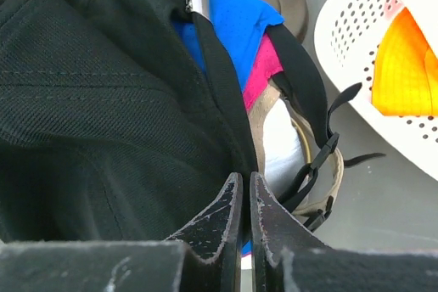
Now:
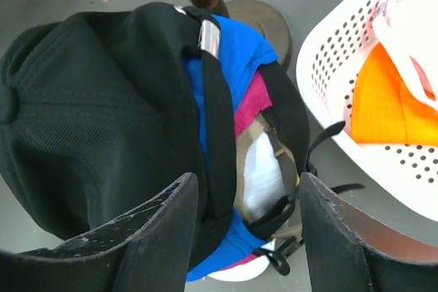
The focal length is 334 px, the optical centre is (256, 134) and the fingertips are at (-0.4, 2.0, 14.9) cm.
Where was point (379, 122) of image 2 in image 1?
[402, 93]
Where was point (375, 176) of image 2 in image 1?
[398, 147]
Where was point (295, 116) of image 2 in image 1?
[308, 80]
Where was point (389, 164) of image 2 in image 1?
[411, 137]
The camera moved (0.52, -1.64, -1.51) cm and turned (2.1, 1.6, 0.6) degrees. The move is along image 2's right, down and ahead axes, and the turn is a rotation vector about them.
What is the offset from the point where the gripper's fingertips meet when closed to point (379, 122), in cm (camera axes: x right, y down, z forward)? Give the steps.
In image 1: (402, 93)
Lens distortion: small
With the camera's turn undone = (402, 93) rotated by (-2.1, -1.6, -0.6) degrees = (390, 104)
Disparity in y = 104 − 122 = -18 px
Pixels from centre = 104 − 134 = -30 px
Depth = (focal length × move down − pixels from centre × move ahead) ÷ disparity = (334 × (-1.64) − (-30) × (-1.51)) ÷ (-18) = (-547.76 − 45.3) ÷ (-18) = -593.06 ÷ (-18) = 32.9 cm
Right of the camera = (x − centre x) × depth ÷ focal length = (379 − 256) × 32.9 ÷ 334 = 12.1 cm
Down from the camera = (y − centre y) × depth ÷ focal length = (122 − 134) × 32.9 ÷ 334 = -1.2 cm
From the fingertips = (right, down, depth) − fingertips = (12.1, -1.2, 32.9) − (-0.4, 2.0, 14.9) = (12.5, -3.2, 18.0) cm
Would closing now pinch that exact spot? no
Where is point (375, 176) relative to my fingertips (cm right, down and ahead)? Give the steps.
In image 1: (398, 147)
Lens distortion: small
With the camera's turn undone = (398, 147) rotated by (-2.1, -1.6, -0.6) degrees = (388, 158)
Disparity in y = 158 − 176 = -18 px
Pixels from centre = 158 − 134 = 24 px
Depth = (focal length × move down − pixels from centre × move ahead) ÷ disparity = (334 × (-1.64) − 24 × (-1.51)) ÷ (-18) = (-547.76 − (-36.24)) ÷ (-18) = -511.52 ÷ (-18) = 28.4 cm
Right of the camera = (x − centre x) × depth ÷ focal length = (375 − 256) × 28.4 ÷ 334 = 10.1 cm
Down from the camera = (y − centre y) × depth ÷ focal length = (176 − 134) × 28.4 ÷ 334 = 3.6 cm
From the fingertips = (right, down, depth) − fingertips = (10.1, 3.6, 28.4) − (-0.4, 2.0, 14.9) = (10.5, 1.6, 13.5) cm
Would closing now pinch that exact spot? no
